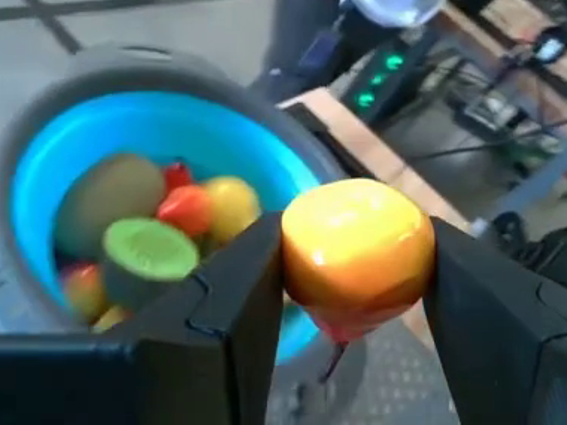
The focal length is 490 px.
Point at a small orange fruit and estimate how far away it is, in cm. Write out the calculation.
Position in the image: (357, 243)
Edge pixels: (298, 195), (410, 307)
Span in pixels = sqrt((410 - 298)^2 + (307 - 195)^2) = 158 px
Physical span ≈ 3.0 cm
Distance = focal length * physical span / span in pixels = 490 * 3.0 / 158 = 9.3 cm
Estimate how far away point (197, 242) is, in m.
0.294
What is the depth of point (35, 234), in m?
0.226
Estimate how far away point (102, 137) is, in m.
0.286
